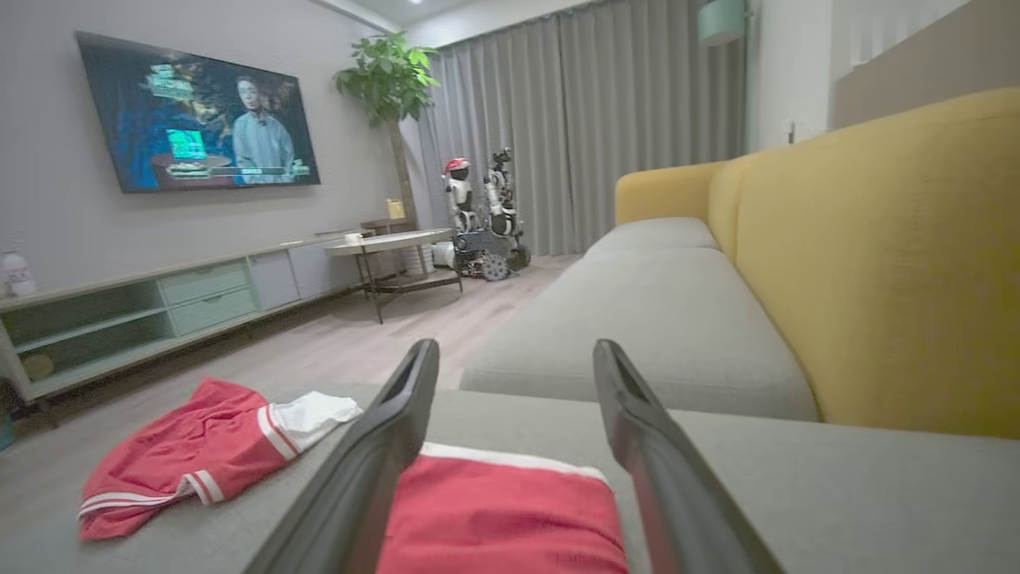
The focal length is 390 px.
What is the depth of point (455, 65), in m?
3.709
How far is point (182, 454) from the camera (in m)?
0.419
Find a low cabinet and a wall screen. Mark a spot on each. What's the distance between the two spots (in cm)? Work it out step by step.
Low cabinet: pixel (159, 294), depth ≈ 174.4 cm
Wall screen: pixel (200, 119), depth ≈ 208.6 cm
Difference across the image ≈ 98.8 cm
Depth difference = 208.6 - 174.4 = 34.2 cm
Total distance = sqrt(difference across the image^2 + depth difference^2) = sqrt(98.8^2 + 34.2^2) = 104.6 cm
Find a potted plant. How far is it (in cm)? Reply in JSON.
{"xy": [390, 80], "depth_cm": 310.7}
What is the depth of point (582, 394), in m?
0.620
